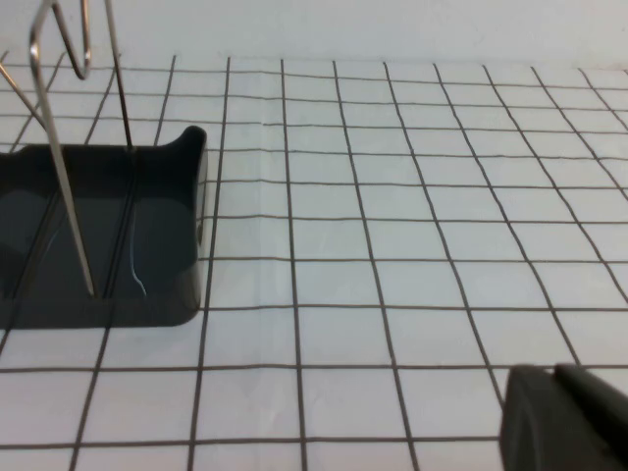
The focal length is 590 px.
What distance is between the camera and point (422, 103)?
51.8 cm

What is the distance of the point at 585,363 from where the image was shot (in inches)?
12.22

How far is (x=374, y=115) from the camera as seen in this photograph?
19.61 inches

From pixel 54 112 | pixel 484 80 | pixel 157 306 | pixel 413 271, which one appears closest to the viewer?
pixel 157 306

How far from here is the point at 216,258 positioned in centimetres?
35.4

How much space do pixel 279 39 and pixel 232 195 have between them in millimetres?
222

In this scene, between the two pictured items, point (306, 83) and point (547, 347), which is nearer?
point (547, 347)

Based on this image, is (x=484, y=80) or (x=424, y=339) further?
(x=484, y=80)

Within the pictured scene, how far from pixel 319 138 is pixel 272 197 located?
8.7 centimetres

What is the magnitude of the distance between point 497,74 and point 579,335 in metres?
0.33

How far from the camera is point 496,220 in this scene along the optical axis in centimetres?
39.9

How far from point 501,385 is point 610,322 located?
86mm

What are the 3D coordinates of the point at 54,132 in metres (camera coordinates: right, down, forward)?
(-0.099, -0.046, 0.231)

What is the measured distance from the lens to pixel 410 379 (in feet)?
0.97

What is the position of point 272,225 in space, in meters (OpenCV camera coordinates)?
(-0.024, -0.017, 0.381)

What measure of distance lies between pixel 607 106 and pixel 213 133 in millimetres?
355

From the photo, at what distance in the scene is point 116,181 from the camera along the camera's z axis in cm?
40.3

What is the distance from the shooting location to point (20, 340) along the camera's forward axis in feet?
0.98

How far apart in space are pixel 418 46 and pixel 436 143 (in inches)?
5.91

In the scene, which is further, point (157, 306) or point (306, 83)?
point (306, 83)

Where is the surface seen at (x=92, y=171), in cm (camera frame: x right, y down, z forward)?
(-14.6, -5.4, 40.1)

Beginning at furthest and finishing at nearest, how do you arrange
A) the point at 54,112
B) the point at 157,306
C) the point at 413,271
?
the point at 54,112 > the point at 413,271 > the point at 157,306

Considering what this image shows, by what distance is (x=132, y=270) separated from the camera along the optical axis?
0.34 meters
